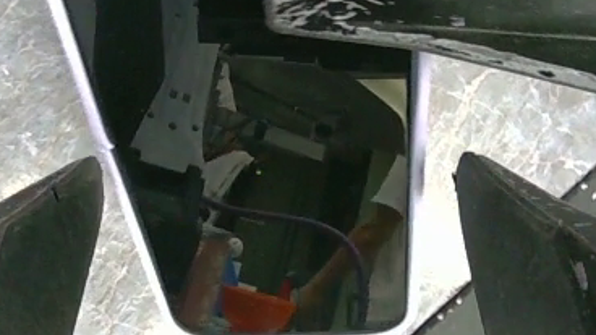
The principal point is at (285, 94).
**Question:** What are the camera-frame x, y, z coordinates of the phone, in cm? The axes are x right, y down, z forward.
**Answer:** [-0.5, 1.3, 15.2]

